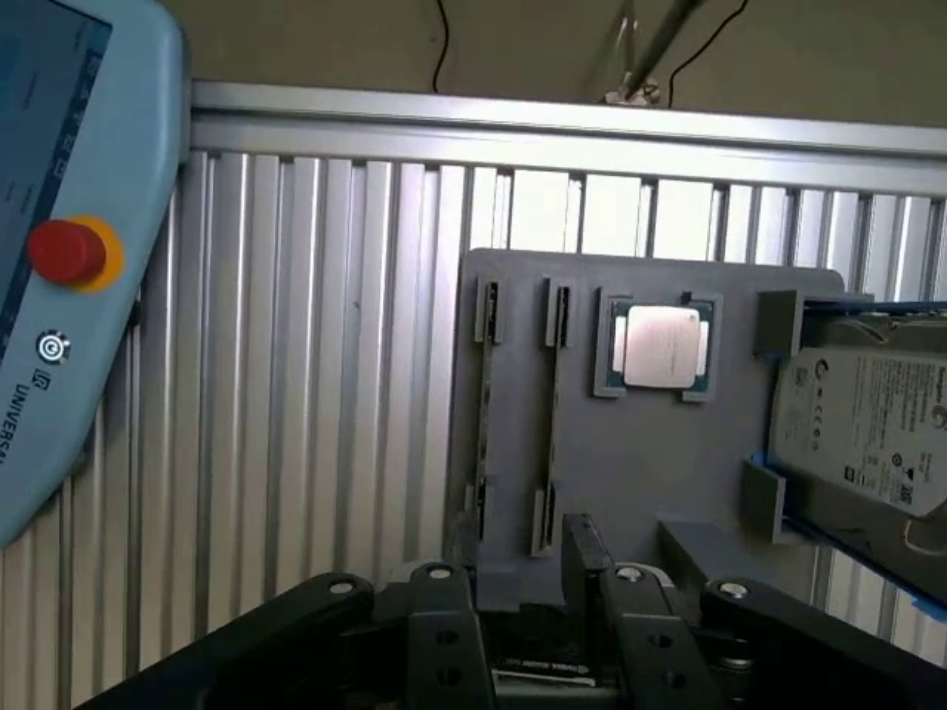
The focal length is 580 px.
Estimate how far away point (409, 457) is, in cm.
32.8
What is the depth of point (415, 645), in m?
0.082
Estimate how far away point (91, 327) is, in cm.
28.2
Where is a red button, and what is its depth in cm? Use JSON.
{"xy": [67, 252], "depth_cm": 26.0}
